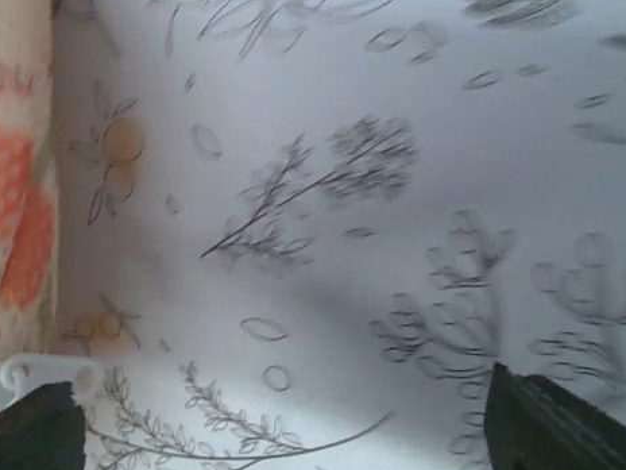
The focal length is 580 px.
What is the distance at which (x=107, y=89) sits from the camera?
0.144m

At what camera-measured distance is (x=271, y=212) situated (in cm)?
13.0

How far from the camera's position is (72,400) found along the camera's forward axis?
9.3 cm

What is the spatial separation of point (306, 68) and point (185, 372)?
7.7cm

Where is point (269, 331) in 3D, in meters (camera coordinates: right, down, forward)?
(-0.010, 0.022, 0.132)

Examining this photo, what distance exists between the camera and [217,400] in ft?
0.454

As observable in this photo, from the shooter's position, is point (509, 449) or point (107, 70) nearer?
point (509, 449)

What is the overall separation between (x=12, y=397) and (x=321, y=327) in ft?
0.203

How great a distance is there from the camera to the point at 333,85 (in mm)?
123

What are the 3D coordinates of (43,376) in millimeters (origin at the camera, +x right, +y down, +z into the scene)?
(-50, 26, 105)

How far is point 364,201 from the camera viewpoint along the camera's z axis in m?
0.123

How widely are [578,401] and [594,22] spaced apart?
67 millimetres

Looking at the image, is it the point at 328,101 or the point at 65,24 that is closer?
the point at 328,101

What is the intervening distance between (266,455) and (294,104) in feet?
0.262

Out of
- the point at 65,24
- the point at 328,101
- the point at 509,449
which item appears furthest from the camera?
the point at 65,24

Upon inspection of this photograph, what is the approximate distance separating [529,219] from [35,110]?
0.325 feet

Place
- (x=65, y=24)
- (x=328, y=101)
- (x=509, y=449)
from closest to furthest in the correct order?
(x=509, y=449) < (x=328, y=101) < (x=65, y=24)

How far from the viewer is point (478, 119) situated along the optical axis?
114 millimetres

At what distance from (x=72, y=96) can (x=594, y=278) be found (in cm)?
13.0

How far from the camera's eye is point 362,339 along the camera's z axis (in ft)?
0.409

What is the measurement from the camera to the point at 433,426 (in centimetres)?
12.1

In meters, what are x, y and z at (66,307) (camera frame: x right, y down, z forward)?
(-0.066, 0.019, 0.153)

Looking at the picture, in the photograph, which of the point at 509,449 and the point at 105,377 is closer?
the point at 509,449
